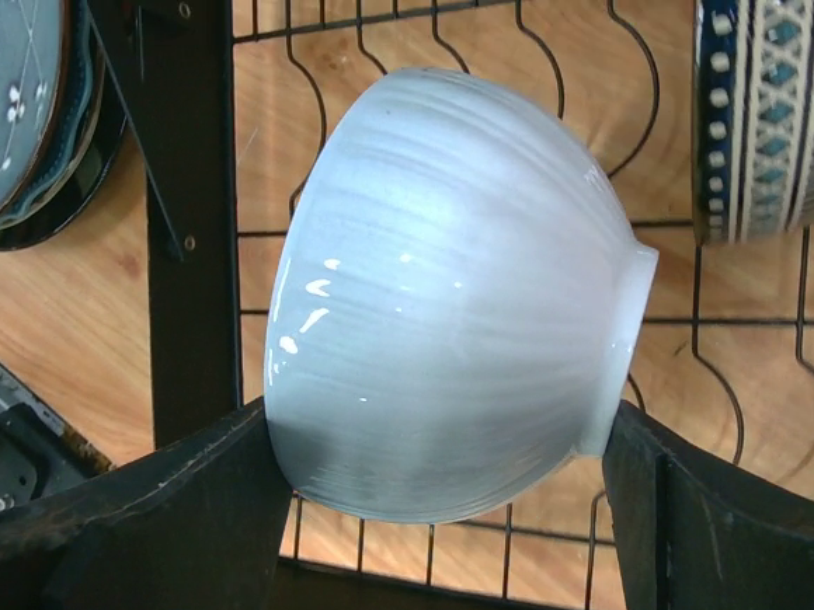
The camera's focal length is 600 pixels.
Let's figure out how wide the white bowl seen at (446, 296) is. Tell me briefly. I'd say 7.0 cm.
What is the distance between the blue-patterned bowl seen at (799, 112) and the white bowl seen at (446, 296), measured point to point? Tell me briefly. I get 10.0 cm.
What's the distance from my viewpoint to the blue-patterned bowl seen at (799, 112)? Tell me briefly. About 14.1 cm from the camera.
